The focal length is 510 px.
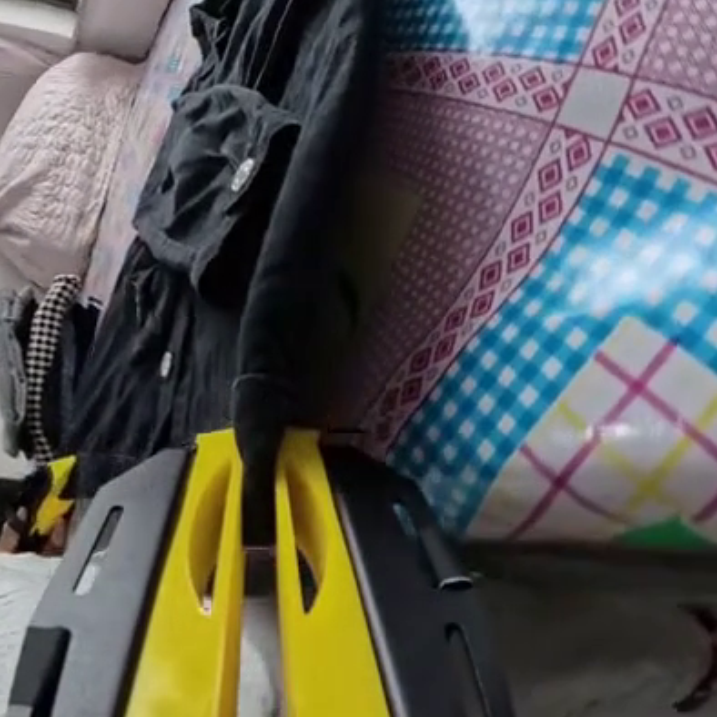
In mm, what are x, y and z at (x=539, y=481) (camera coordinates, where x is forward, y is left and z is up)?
(183, -68, -43)

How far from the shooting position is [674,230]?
0.530ft

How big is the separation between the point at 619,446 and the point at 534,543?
0.058m

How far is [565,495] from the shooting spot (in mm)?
176

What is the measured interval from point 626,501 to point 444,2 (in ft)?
0.909

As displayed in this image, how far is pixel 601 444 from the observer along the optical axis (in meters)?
0.165

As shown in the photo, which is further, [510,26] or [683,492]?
[510,26]

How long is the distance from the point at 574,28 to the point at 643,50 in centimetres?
3.9

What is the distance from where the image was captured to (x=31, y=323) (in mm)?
1177

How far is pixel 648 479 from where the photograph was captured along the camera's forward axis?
0.152 metres

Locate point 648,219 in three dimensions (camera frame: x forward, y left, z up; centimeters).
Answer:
(17.1, -10.5, 5.2)

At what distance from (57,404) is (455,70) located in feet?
4.123

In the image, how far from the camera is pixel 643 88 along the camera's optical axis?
17.3cm

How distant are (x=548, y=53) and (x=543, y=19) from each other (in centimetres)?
2.2

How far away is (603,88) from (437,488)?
0.593 ft

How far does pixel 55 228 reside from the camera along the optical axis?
211.1 cm

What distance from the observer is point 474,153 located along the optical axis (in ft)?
0.800

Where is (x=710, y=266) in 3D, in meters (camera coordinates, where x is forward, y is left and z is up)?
(0.148, -0.114, 0.033)

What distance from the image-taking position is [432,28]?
275 millimetres

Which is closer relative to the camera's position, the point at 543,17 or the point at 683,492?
the point at 683,492
